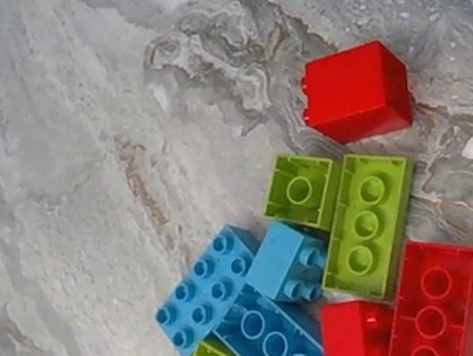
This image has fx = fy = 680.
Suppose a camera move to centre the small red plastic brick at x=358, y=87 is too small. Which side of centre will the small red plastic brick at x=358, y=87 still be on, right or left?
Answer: Right.
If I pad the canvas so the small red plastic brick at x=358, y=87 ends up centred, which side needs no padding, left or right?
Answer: Left.
